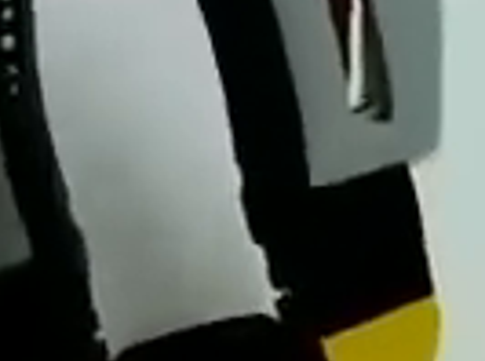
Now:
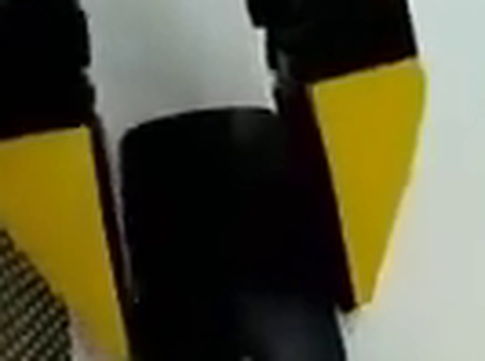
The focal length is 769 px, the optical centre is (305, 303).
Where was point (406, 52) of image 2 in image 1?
[422, 292]
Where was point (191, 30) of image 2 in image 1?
[168, 197]
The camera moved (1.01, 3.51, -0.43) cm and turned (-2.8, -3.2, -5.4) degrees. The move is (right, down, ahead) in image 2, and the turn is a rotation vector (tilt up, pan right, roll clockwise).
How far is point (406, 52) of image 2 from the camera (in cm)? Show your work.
Match in image 1: (422, 292)
Lens distortion: too large to triangulate
Estimated depth ≈ 12.6 cm
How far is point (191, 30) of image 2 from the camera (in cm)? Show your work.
Match in image 1: (168, 197)
Lens distortion: too large to triangulate
Estimated depth ≈ 20.1 cm
